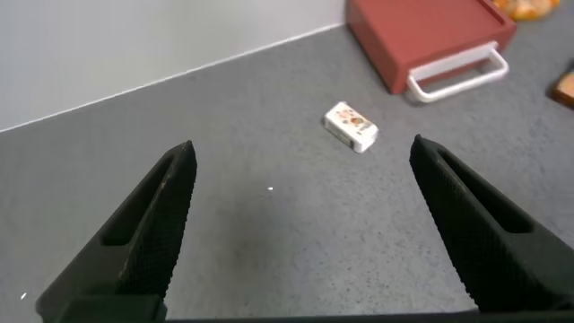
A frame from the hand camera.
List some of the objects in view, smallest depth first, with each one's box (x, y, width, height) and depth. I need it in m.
- small white box: [324, 102, 54, 51], 0.457 m
- red box with handle: [346, 0, 171, 102], 0.470 m

